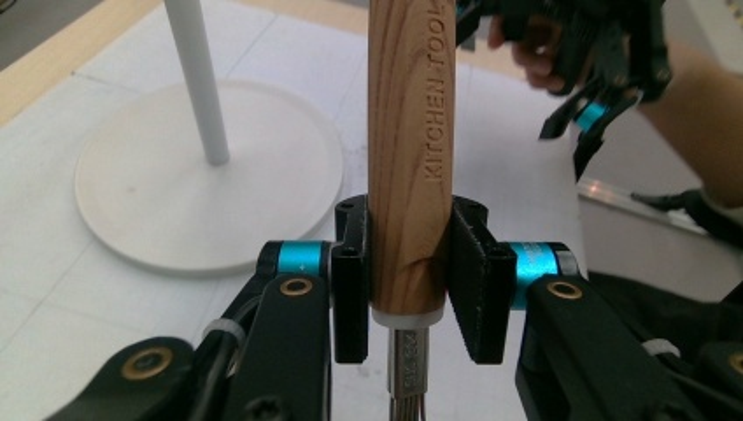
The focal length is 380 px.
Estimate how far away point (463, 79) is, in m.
0.453
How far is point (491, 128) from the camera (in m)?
0.409
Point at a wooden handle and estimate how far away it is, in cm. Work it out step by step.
Location: (410, 23)
Opposite edges: (370, 157), (451, 157)
Apparent span = 451 − 370 = 81 px
Actual span ≈ 1.7 cm
Depth = focal length × actual span / apparent span = 380 × 1.7 / 81 = 8.0 cm
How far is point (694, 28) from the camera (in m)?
2.178
